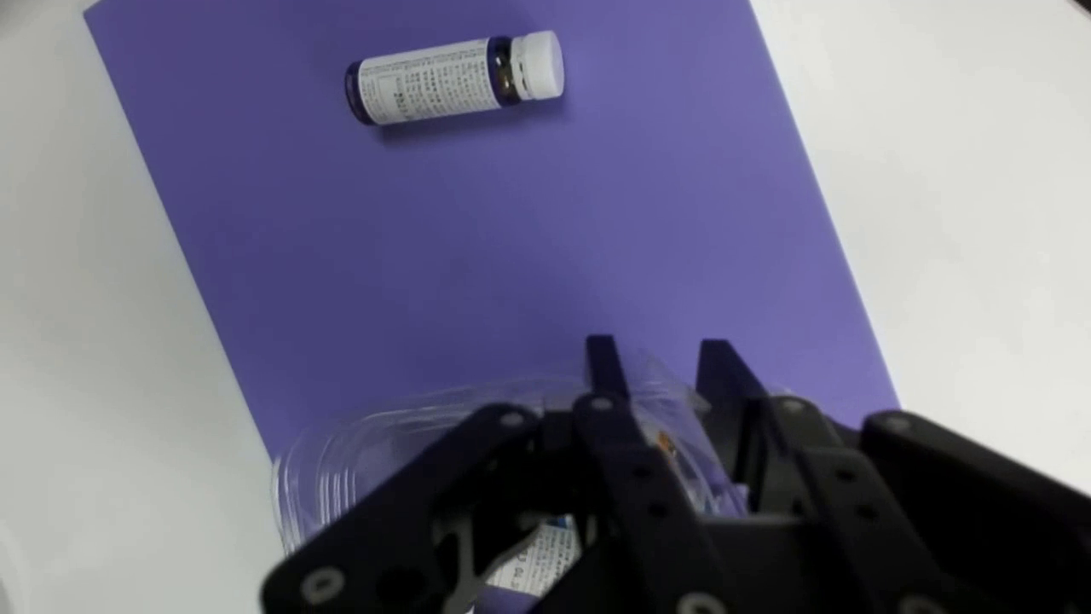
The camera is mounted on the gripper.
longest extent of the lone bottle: 8 cm.
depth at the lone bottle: 22 cm.
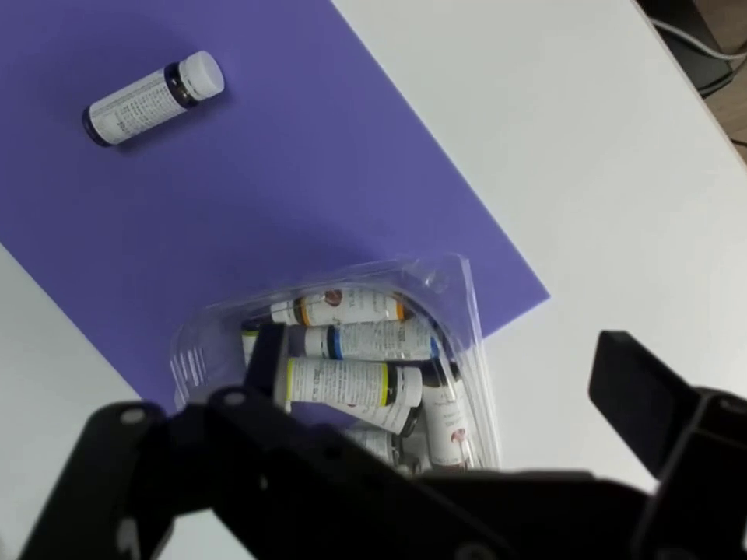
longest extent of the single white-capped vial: 8 cm.
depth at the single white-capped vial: 30 cm.
